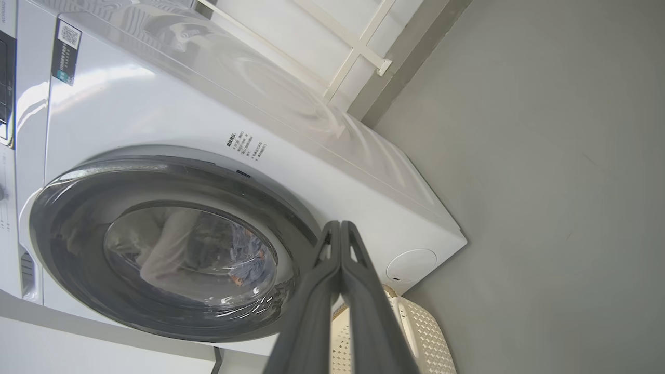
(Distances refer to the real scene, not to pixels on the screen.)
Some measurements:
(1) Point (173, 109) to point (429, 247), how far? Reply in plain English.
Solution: Point (173, 109) and point (429, 247) sit about 45.0 centimetres from each other.
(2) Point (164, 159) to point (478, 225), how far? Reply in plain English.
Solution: Point (164, 159) and point (478, 225) sit about 51.6 centimetres from each other.
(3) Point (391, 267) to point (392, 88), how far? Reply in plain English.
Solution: Point (391, 267) and point (392, 88) sit about 72.5 centimetres from each other.
